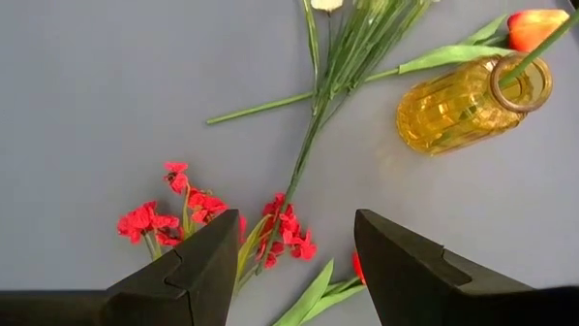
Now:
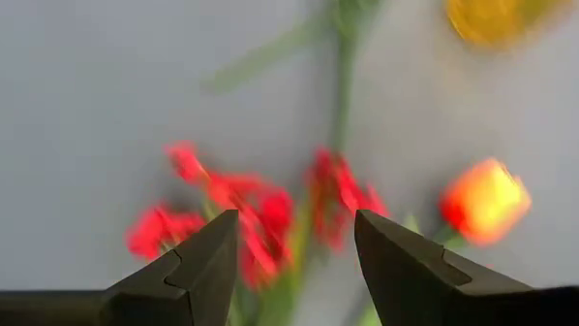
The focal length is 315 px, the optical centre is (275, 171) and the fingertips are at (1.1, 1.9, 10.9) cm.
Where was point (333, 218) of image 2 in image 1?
[272, 246]
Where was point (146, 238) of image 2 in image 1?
[134, 225]
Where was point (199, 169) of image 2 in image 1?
[184, 184]
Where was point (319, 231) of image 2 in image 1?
[260, 252]
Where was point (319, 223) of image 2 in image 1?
[261, 246]
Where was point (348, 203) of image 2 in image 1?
[285, 238]
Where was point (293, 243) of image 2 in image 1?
[239, 255]
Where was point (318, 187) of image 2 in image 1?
[268, 220]
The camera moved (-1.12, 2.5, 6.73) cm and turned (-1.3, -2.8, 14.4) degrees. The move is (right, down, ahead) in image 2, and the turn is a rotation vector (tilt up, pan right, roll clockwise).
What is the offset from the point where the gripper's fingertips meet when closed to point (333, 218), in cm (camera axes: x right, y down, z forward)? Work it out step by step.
Match in image 1: (272, 246)
Lens distortion: small
Corrected for the turn = (272, 246) rotated by (1.3, 2.8, -14.4) degrees = (305, 235)
Disparity in x = 305 - 333 = -28 px
Pixels from centre = 305 - 275 = 30 px
Depth = (focal length * move right - pixels from centre * move ahead) / disparity = (315 * (-1.12) - 30 * 6.73) / (-28) = (-352.8 - 201.9) / (-28) = -554.7 / (-28) = 19.8 cm
Right of the camera = (x - centre x) * depth / focal length = (333 - 275) * 19.8 / 315 = 3.6 cm
Down from the camera = (y - centre y) * depth / focal length = (218 - 171) * 19.8 / 315 = 3.0 cm
From the fingertips = (right, down, depth) - fingertips = (3.6, 3.0, 19.8) - (1.1, 1.9, 10.9) = (2.5, 1.1, 8.9) cm
Is that point where the fingertips would close? no
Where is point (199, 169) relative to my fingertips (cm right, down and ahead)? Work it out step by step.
Match in image 1: (184, 184)
Lens distortion: small
Corrected for the turn = (184, 184) rotated by (1.3, 2.8, -14.4) degrees = (206, 197)
Disparity in y = 197 - 169 = 28 px
Pixels from centre = 197 - 171 = 26 px
Depth = (focal length * move down - pixels from centre * move ahead) / disparity = (315 * 2.5 - 26 * 6.73) / 28 = (787.5 - 174.98) / 28 = 612.52 / 28 = 21.9 cm
Right of the camera = (x - centre x) * depth / focal length = (199 - 275) * 21.9 / 315 = -5.3 cm
Down from the camera = (y - centre y) * depth / focal length = (169 - 171) * 21.9 / 315 = -0.1 cm
From the fingertips = (right, down, depth) - fingertips = (-5.3, -0.1, 21.9) - (1.1, 1.9, 10.9) = (-6.4, -2.0, 11.0) cm
Is that point where the fingertips would close? no
